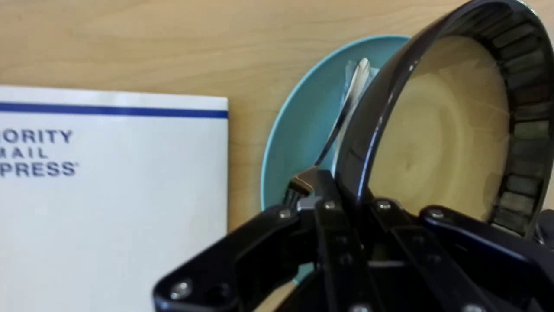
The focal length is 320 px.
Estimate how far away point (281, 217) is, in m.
0.118
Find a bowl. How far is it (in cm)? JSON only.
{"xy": [441, 129], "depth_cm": 21.8}
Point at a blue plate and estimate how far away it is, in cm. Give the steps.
Pixel: (294, 134)
Edges: (260, 182), (371, 37)
Size in pixels = √((371 - 260)² + (182 - 37)²) = 183 px
Real size ≈ 15.4 cm
Depth = focal length × real size / size in pixels = 320 × 15.4 / 183 = 26.9 cm
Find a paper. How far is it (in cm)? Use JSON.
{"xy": [116, 208], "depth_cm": 22.9}
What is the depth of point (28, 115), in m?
0.203
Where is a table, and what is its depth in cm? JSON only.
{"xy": [129, 48], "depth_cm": 21.9}
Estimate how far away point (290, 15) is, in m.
0.254
